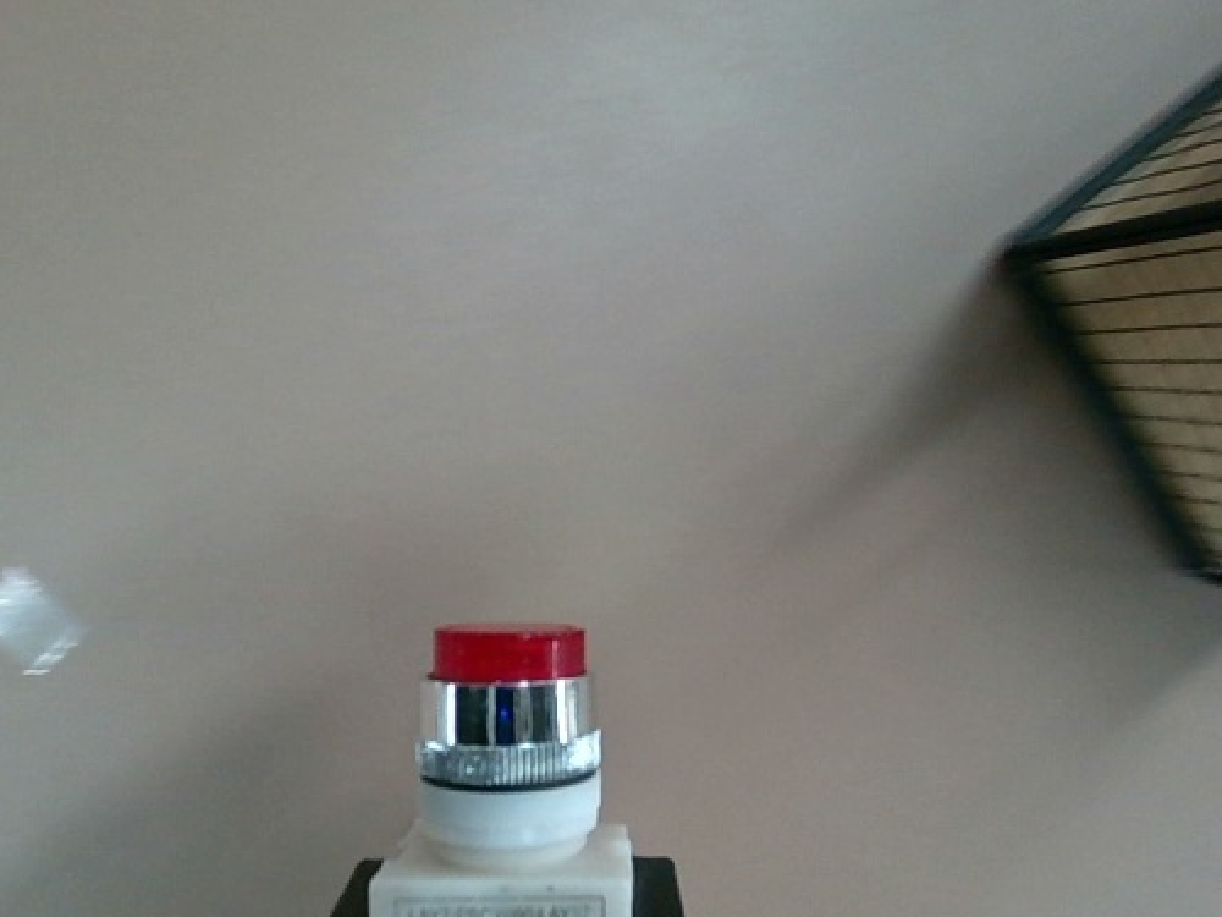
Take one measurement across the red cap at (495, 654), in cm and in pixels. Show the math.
Physical size ≈ 2.2 cm
Endpoints: (436, 654), (582, 654)
Size in pixels = 582 - 436 = 146 px
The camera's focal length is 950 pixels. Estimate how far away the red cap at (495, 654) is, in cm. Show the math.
Distance = focal length · physical size / size in pixels = 950 · 2.2 / 146 = 14.3 cm
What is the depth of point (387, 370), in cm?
31.5
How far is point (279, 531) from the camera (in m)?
0.319
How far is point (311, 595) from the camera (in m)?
0.325
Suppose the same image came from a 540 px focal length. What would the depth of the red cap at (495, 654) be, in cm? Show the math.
Distance = focal length · physical size / size in pixels = 540 · 2.2 / 146 = 8.1 cm
